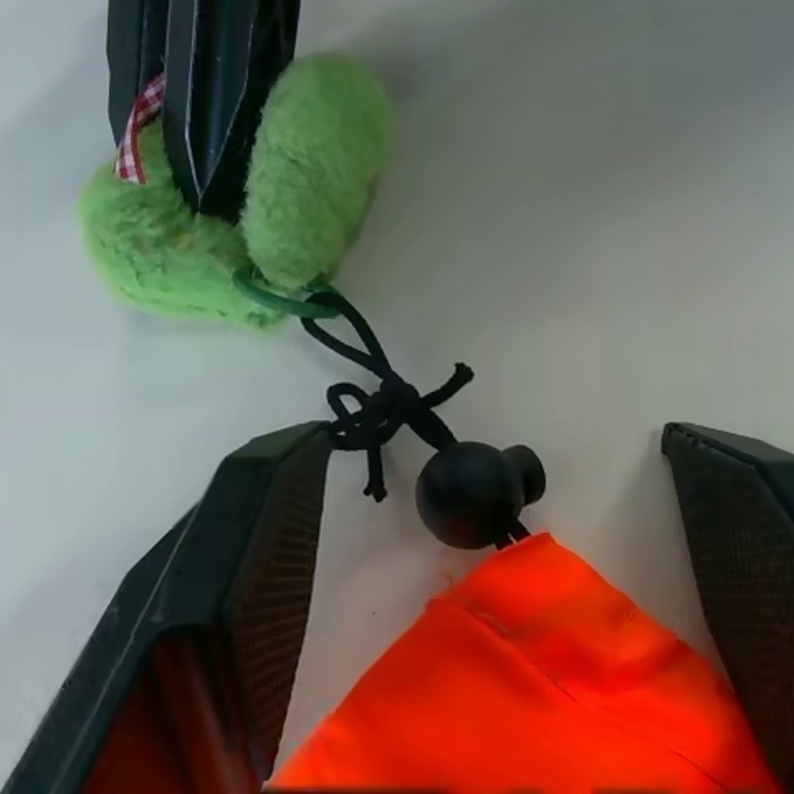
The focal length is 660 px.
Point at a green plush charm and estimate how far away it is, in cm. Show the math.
Position in the image: (169, 260)
Edge pixels: (100, 272), (388, 146)
Apparent size = sqrt((388 - 100)^2 + (272 - 146)^2) = 314 px
Actual size ≈ 6.6 cm
Depth = focal length * actual size / apparent size = 660 * 6.6 / 314 = 13.9 cm
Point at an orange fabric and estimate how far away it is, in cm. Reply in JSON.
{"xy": [533, 679], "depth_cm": 9.0}
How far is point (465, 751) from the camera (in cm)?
8.9
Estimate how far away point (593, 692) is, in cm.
8.8
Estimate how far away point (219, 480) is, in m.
0.07
